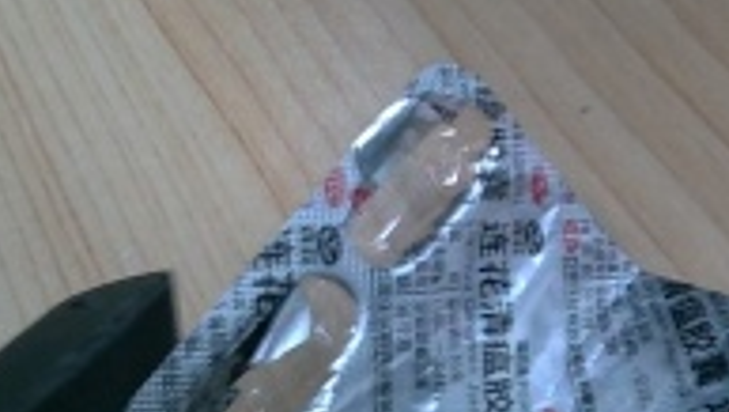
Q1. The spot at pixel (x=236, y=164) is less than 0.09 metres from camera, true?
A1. no

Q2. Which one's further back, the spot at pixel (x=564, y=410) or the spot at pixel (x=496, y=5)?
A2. the spot at pixel (x=496, y=5)

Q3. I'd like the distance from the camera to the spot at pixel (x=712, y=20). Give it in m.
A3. around 0.134 metres

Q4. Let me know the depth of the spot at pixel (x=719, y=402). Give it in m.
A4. around 0.088 metres

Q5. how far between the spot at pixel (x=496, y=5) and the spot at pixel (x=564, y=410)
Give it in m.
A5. around 0.073 metres

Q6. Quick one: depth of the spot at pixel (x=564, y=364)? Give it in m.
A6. around 0.101 metres

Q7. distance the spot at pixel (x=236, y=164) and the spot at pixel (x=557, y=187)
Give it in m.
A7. around 0.052 metres

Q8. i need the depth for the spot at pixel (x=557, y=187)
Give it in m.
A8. around 0.103 metres

